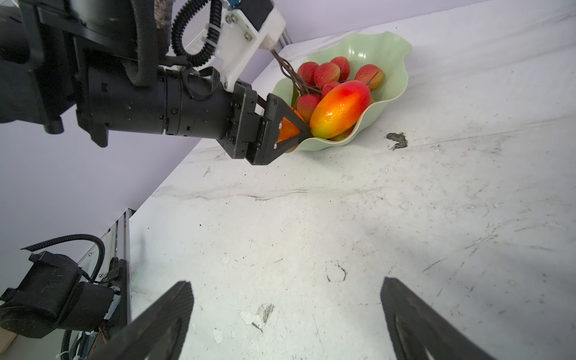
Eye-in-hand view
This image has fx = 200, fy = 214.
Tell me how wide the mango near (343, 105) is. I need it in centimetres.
About 4.6 centimetres
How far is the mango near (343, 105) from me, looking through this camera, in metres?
About 0.230 metres
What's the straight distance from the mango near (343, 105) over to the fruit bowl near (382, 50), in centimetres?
About 13.4 centimetres
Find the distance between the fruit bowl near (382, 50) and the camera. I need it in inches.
About 11.5 inches
